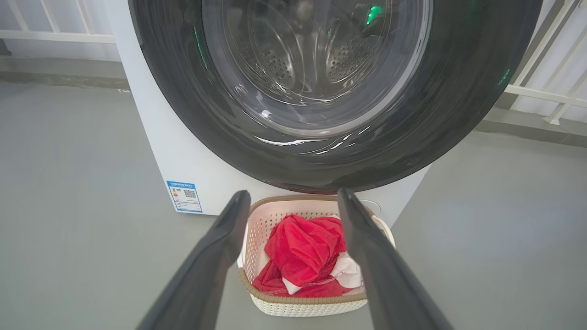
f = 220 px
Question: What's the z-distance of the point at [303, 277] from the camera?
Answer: The distance between the lens and the point at [303, 277] is 16.3 inches.

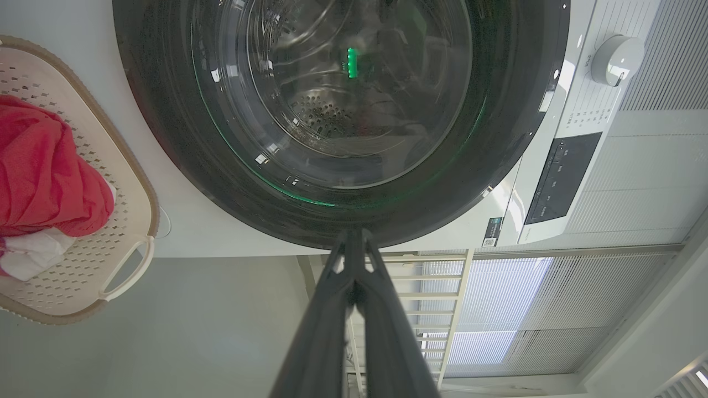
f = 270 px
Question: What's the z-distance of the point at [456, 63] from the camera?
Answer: The distance between the lens and the point at [456, 63] is 13.3 inches.

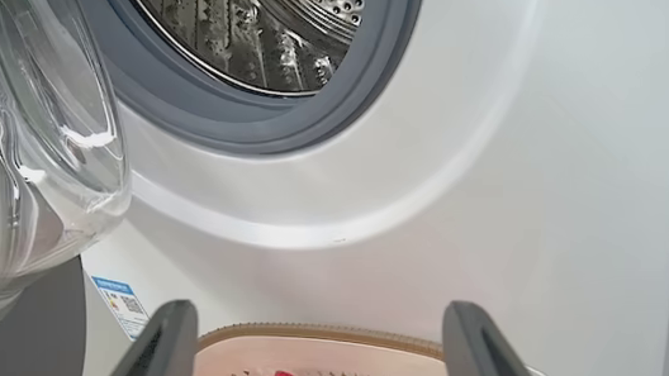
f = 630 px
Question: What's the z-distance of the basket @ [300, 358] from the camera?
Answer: The distance between the lens and the basket @ [300, 358] is 22.2 inches.

